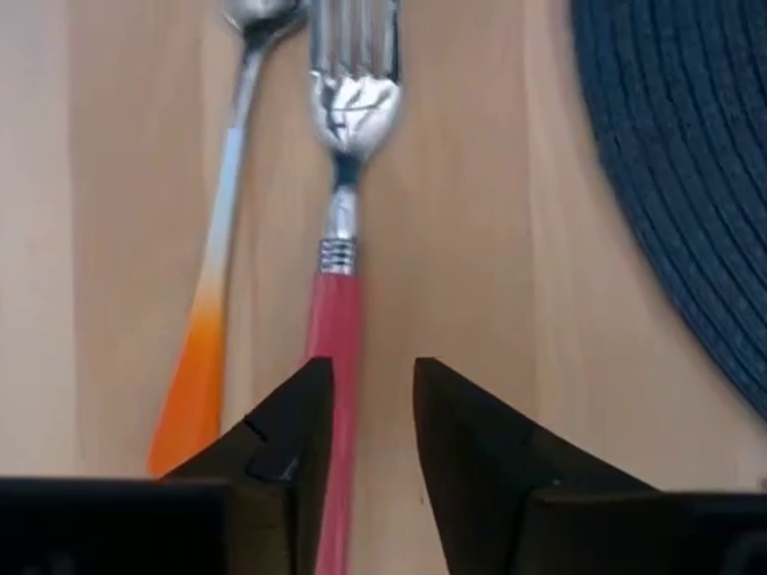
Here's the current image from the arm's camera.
<question>In this photo, which edge of the fork seen at (344, 210) faces toward the spoon seen at (216, 240): right or left?
[A] left
[B] right</question>
<answer>[A]</answer>
<question>To decrease the gap between the fork seen at (344, 210) and the spoon seen at (216, 240) by moving only the fork seen at (344, 210), do I sweep it left or right in the image?
[A] right
[B] left</question>
<answer>[B]</answer>
